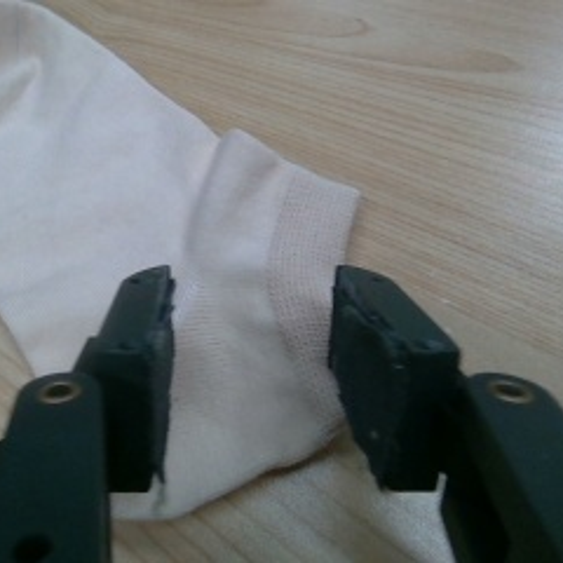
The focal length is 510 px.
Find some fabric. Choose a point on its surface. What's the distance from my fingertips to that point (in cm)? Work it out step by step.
Where the fingertips would meet: pixel (253, 310), depth: about 11.2 cm
Fabric: pixel (62, 179), depth: about 15.7 cm
Forward = object depth - fingertip depth = 15.7 - 11.2 = 4.5 cm
Right of the fingertips: about -5.5 cm
Down from the fingertips: about -3.8 cm
Distance = sqrt(forward^2 + right^2 + down^2) = sqrt(4.5^2 + (-5.5)^2 + (-3.8)^2) = 8.1 cm
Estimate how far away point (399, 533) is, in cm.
9.7
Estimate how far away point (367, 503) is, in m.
0.101
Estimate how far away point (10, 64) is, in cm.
18.6
